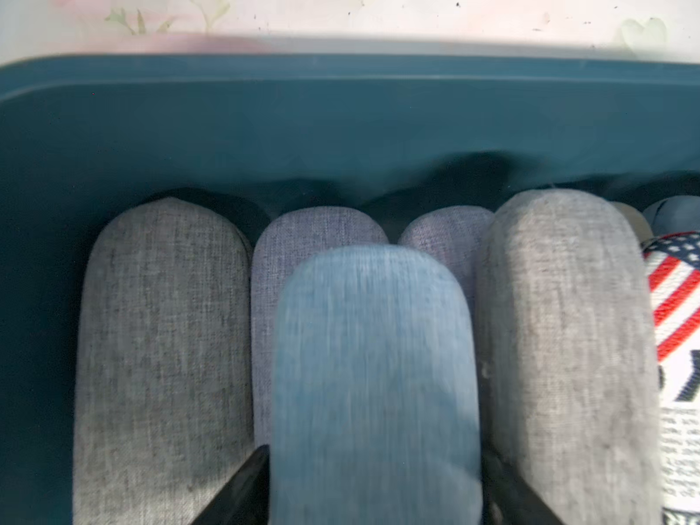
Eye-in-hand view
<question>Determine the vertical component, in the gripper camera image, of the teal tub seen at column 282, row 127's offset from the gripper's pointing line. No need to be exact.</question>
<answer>Up 9 centimeters.</answer>
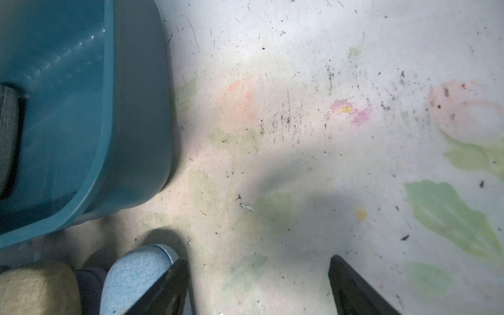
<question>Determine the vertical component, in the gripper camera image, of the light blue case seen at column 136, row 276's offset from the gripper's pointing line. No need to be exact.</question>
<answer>Down 4 centimeters.</answer>
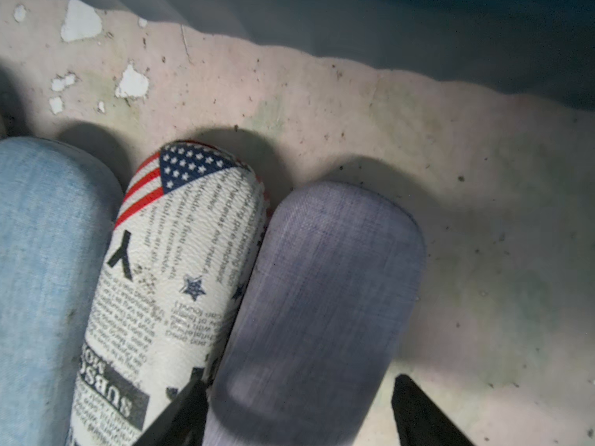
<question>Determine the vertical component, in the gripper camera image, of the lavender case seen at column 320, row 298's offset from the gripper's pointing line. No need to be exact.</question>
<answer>Up 3 centimeters.</answer>
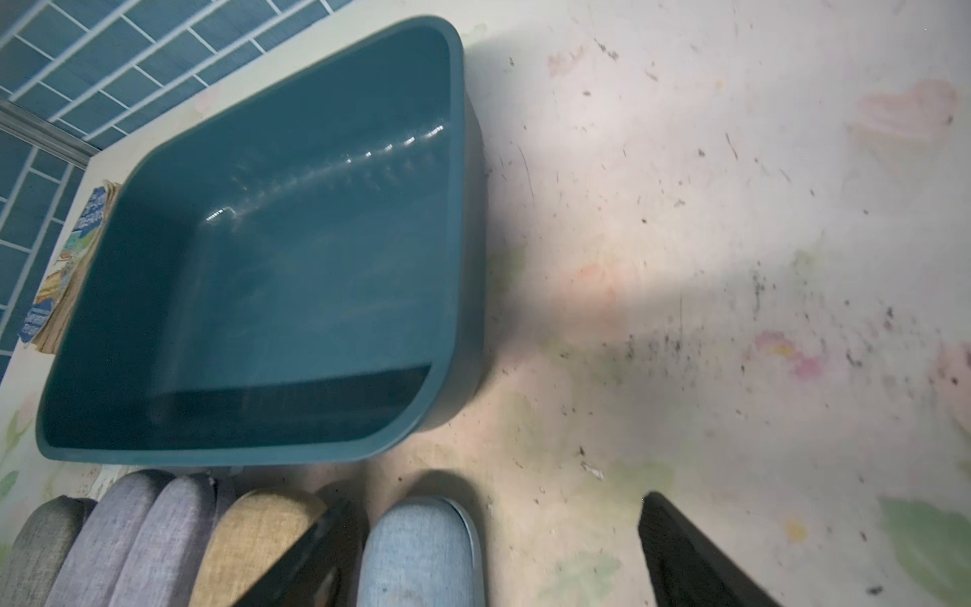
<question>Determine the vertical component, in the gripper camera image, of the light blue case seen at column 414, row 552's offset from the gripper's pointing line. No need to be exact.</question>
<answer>Down 8 centimeters.</answer>
